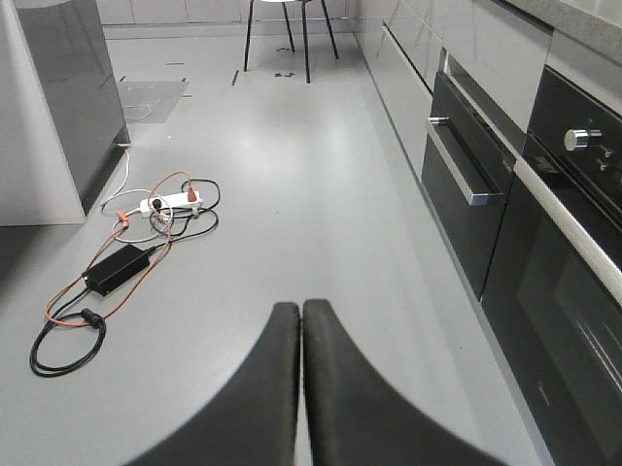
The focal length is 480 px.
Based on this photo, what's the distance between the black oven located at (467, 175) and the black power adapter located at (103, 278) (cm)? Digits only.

103.9

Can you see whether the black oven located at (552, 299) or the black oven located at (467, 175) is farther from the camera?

black oven located at (467, 175)

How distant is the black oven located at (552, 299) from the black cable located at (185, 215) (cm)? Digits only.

124.2

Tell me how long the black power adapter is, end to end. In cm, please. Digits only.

18.8

